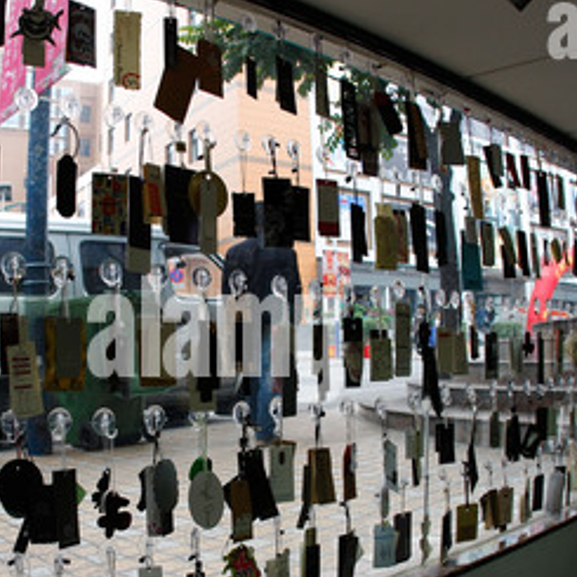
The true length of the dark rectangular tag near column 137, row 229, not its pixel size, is 0.09 m.
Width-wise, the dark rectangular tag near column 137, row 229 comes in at 0.02 m.
